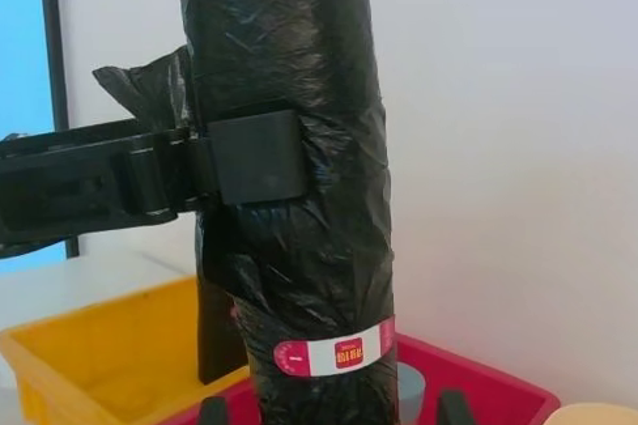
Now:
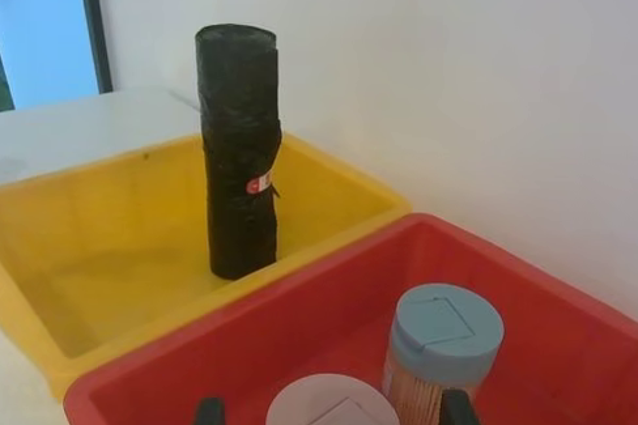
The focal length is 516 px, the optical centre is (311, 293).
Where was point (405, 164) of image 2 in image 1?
hidden
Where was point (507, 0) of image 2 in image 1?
[395, 181]
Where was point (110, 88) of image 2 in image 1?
[77, 253]
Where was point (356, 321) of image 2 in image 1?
hidden
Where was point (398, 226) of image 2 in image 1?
hidden
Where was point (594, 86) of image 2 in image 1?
[457, 229]
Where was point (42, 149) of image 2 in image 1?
[37, 301]
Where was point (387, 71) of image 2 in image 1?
hidden
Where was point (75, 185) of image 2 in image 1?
[91, 319]
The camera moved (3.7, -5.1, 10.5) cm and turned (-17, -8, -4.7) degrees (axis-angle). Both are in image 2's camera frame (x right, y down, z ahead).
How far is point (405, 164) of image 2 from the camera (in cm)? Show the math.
In image 1: hidden, so can't triangulate
Estimated depth ≈ 40.9 cm
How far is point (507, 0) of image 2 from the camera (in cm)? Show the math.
In image 1: (395, 181)
Lens distortion: small
With the camera's turn undone = (395, 181) rotated by (17, 8, 4.7) degrees = (504, 8)
Parallax in y = 8 − 0 = 8 px, too small to triangulate
Estimated depth ≈ 30.4 cm
